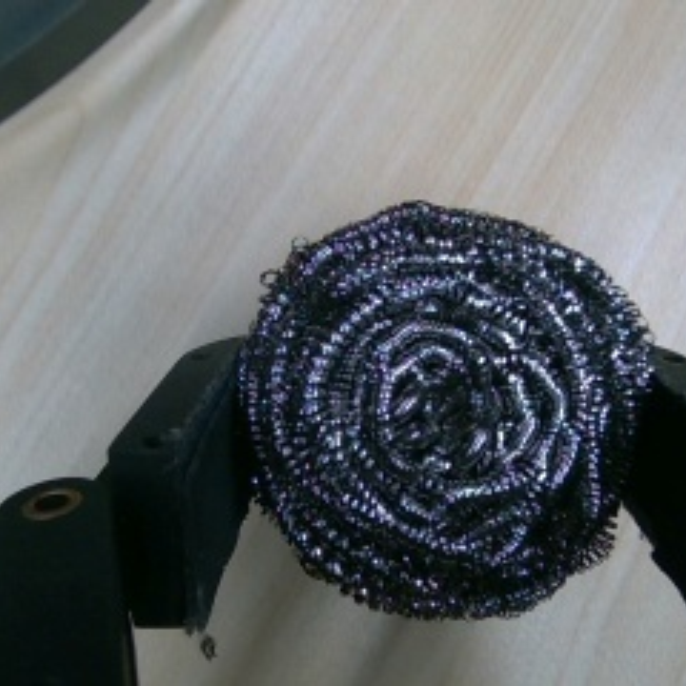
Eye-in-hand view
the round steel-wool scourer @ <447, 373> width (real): 54 mm
